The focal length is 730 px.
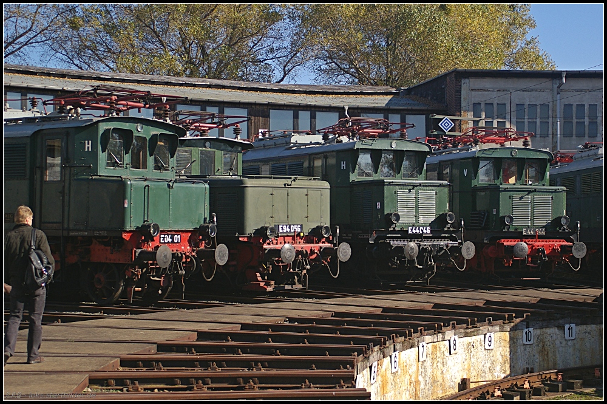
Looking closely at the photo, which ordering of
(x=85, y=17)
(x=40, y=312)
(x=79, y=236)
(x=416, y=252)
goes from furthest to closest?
(x=85, y=17), (x=416, y=252), (x=79, y=236), (x=40, y=312)

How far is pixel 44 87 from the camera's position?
94.4 feet

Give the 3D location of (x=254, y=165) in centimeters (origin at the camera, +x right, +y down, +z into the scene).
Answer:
(-140, -104, 2092)

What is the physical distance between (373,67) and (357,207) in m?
30.3

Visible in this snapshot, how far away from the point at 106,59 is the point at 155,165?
99.6 ft

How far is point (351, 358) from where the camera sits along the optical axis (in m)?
9.49

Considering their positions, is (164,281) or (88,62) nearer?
(164,281)

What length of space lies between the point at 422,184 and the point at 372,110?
17.9 m

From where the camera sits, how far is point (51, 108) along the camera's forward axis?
3083 cm

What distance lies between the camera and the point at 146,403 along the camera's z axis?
23.8ft

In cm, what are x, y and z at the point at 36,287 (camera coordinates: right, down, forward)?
(-312, 100, 852)

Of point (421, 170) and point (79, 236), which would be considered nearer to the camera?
point (79, 236)

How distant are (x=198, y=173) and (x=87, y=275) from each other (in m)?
3.96

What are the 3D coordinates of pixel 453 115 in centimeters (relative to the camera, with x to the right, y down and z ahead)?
(721, -414, 3506)

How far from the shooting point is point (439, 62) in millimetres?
43125

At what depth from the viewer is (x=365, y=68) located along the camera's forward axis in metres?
46.8

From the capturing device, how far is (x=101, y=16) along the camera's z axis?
41.9 metres

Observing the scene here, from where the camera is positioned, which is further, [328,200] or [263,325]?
[328,200]

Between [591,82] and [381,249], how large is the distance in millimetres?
23125

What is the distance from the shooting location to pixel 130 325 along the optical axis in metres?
11.4

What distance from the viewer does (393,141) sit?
59.8 ft

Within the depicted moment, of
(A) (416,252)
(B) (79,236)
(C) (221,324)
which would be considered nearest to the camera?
(C) (221,324)

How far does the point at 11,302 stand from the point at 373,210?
33.3ft
